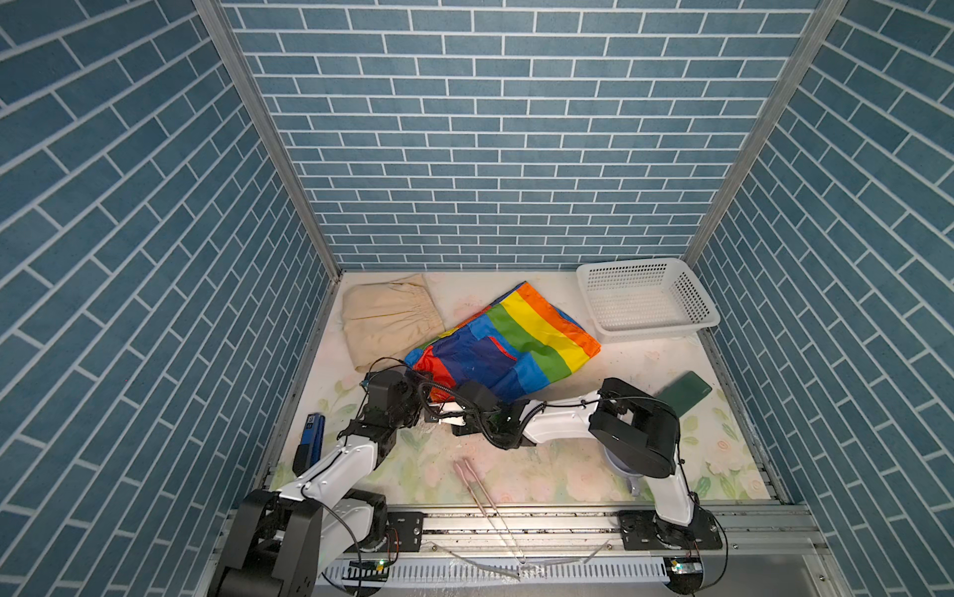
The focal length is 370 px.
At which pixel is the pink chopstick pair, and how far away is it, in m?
(474, 475), 0.798 m
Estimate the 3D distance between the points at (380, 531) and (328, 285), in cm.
84.4
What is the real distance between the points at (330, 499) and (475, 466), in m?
0.400
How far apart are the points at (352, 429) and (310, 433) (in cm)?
28.9
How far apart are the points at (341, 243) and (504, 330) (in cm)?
60.7
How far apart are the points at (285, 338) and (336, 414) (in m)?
0.260
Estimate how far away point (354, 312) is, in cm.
109.4
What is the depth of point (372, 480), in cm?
82.0
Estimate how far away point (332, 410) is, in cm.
92.7
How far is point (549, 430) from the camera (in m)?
0.618
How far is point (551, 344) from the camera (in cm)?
102.5
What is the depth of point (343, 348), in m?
1.049
